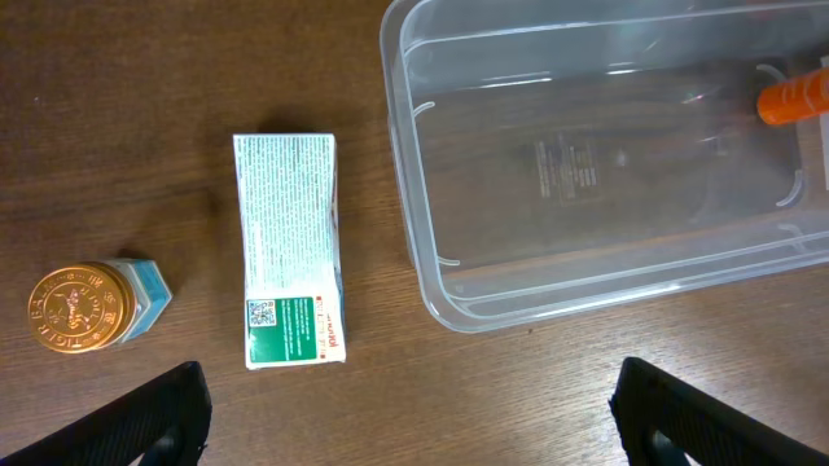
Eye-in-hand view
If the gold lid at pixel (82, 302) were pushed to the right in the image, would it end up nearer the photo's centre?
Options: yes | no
yes
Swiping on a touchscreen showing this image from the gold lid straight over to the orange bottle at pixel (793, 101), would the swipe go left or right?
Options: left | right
right
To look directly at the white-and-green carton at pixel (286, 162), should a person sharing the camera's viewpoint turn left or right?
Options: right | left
left
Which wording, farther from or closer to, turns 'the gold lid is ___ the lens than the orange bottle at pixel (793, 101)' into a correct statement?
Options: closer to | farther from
closer to
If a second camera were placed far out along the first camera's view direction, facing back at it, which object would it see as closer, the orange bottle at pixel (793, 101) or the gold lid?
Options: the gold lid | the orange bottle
the orange bottle
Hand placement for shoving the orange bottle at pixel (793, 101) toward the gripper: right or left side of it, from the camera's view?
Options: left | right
right
